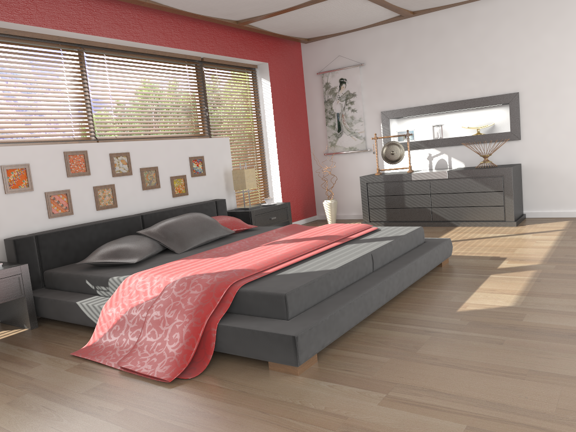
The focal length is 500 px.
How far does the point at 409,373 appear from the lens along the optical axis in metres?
2.07

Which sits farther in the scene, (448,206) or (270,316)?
(448,206)

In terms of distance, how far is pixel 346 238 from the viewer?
3484 mm

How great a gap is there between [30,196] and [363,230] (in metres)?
2.46

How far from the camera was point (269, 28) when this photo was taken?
18.4 feet

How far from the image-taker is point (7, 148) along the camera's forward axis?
11.5 ft

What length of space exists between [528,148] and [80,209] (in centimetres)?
455

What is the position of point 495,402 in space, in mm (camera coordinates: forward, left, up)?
(1777, -741, -664)

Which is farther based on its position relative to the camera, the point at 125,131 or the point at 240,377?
the point at 125,131

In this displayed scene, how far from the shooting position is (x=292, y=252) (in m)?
3.03

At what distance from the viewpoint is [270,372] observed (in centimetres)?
221

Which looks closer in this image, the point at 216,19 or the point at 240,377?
the point at 240,377

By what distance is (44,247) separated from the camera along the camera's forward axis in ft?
11.6

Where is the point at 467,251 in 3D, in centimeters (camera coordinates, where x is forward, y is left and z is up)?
(419, -150, -30)

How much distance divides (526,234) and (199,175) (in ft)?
10.4

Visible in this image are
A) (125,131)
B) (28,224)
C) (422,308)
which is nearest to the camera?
(422,308)

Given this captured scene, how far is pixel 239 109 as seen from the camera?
6.00m

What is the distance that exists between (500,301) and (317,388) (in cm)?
138

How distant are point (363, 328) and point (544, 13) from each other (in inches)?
169

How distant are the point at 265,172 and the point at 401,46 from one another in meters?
2.27

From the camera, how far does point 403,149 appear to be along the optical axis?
5.89 metres

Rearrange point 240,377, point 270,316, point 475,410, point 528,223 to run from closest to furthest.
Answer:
point 475,410 < point 240,377 < point 270,316 < point 528,223

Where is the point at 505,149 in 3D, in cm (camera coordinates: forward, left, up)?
(554, -242, 74)
